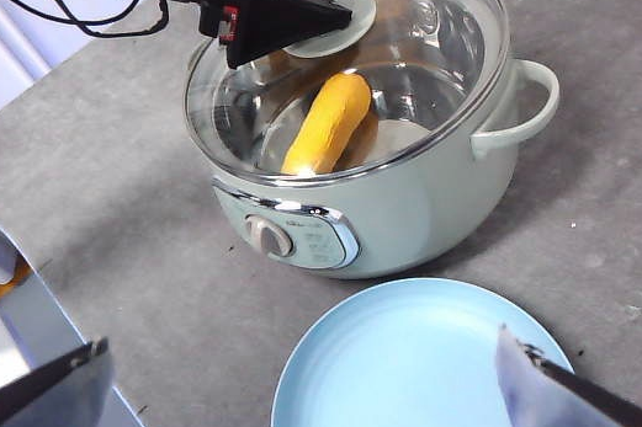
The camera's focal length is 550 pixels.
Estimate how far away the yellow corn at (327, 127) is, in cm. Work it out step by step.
Real size ~ 4.0 cm
Edges: (307, 115), (348, 140)
Size in the image = sqrt((348 - 307)**2 + (140 - 115)**2) = 48 px
Distance = focal length * real size / size in the image = 550 * 4.0 / 48 = 45.8 cm
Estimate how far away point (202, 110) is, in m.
0.433
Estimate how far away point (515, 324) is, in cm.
37.8
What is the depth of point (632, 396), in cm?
34.7
